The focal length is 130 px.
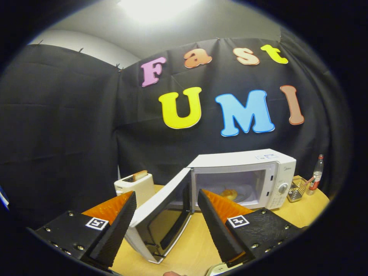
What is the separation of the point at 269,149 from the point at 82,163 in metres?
1.108

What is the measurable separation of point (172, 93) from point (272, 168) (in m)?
0.802

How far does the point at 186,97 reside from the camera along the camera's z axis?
82.7cm

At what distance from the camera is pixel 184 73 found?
84.4 cm

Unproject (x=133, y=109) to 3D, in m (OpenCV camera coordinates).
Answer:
(-0.397, -0.270, 0.934)

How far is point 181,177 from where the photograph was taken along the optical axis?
1.097 feet

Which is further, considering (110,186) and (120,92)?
(120,92)

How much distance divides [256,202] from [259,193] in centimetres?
4.3

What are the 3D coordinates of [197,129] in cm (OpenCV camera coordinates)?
(8.8, -6.1, 80.2)

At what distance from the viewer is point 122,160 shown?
931mm

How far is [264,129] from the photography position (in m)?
0.659

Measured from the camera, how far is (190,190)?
386 mm

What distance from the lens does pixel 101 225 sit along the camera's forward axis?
0.052 meters

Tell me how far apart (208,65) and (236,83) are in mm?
265

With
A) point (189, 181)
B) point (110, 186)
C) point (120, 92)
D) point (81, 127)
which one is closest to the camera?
point (189, 181)

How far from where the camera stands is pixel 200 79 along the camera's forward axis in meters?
0.802

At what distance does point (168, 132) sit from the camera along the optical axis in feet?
2.792

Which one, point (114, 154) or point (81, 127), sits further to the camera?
point (114, 154)

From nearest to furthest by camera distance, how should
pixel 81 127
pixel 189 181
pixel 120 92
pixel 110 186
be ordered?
pixel 189 181 < pixel 81 127 < pixel 110 186 < pixel 120 92

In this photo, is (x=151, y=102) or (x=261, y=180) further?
(x=151, y=102)

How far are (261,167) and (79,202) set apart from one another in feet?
3.332

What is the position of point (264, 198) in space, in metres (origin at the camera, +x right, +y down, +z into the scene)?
(0.299, 0.237, 0.326)

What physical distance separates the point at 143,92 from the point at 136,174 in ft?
2.470
